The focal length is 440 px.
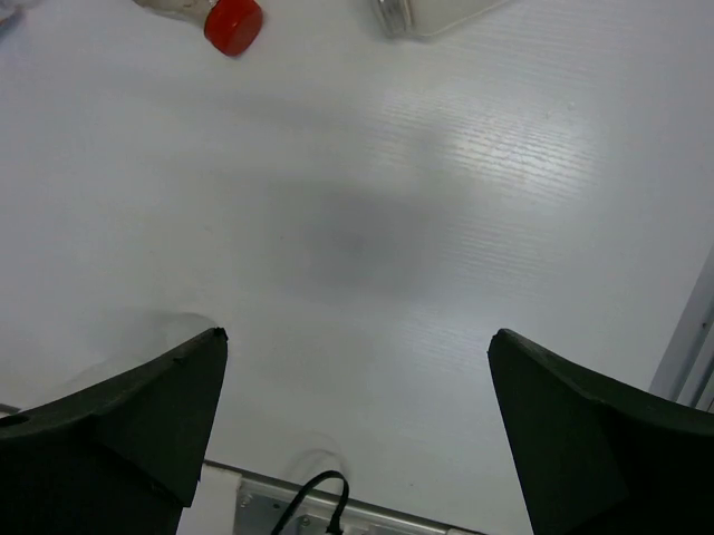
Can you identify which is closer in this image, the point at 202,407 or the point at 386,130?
the point at 202,407

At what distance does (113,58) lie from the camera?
330mm

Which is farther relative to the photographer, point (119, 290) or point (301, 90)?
point (119, 290)

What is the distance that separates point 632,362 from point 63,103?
1.627 feet

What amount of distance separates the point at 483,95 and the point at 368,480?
0.344 metres

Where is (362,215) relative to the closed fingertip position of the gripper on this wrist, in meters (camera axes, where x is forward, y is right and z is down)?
(0.190, 0.000, -0.066)

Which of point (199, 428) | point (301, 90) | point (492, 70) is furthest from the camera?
point (301, 90)

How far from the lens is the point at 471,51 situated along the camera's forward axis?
11.68 inches

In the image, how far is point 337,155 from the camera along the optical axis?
328mm

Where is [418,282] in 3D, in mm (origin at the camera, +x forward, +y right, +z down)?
(348, 42, 8)

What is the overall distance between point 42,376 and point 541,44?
522 millimetres

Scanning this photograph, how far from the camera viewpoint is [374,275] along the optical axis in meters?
0.351

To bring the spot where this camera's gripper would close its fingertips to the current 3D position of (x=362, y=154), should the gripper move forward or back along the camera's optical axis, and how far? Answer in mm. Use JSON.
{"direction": "forward", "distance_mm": 177}

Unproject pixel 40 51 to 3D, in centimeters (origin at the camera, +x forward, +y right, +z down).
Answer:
(33.6, -25.1, -17.1)

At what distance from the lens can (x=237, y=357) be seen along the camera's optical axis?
0.390m

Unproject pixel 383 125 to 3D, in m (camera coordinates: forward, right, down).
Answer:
(0.318, 0.013, -0.107)

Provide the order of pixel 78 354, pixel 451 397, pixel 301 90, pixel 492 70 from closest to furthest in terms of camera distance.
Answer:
pixel 492 70 < pixel 301 90 < pixel 451 397 < pixel 78 354

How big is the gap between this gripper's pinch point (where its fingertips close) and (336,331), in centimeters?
22.3

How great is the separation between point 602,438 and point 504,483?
14.08 inches

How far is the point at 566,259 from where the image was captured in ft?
1.074

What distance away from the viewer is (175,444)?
0.352 feet

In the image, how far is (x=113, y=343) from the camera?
40.4 centimetres

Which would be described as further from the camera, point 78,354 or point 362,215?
point 78,354

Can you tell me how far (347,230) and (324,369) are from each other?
4.93 inches

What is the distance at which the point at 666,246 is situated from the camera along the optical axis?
31.5cm

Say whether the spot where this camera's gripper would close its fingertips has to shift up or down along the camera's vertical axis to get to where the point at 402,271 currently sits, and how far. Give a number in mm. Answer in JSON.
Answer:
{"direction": "up", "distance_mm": 23}

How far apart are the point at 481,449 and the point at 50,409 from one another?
0.365 meters
